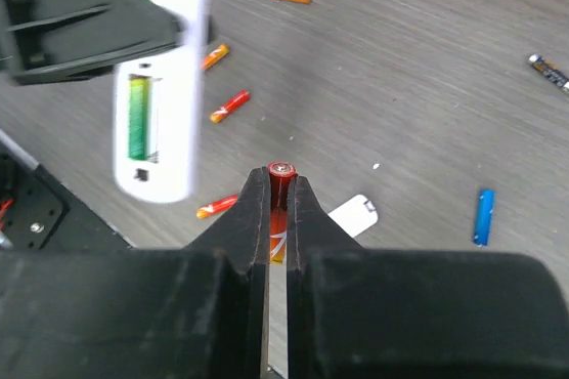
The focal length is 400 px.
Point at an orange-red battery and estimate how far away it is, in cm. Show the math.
Location: (239, 99)
Endpoints: (212, 120), (248, 92)
Size in the image = √((248 − 212)² + (120 − 92)²) = 46 px
True size ≈ 4.4 cm
Distance = focal length × true size / size in the image = 400 × 4.4 / 46 = 38.3 cm
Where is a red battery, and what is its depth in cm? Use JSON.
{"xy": [280, 171], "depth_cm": 14.0}
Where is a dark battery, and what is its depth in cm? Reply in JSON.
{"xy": [546, 69], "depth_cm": 31.2}
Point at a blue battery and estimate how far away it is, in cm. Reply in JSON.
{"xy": [487, 196], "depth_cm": 30.5}
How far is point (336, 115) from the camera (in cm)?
36.0
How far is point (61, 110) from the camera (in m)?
0.448
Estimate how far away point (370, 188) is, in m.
0.339
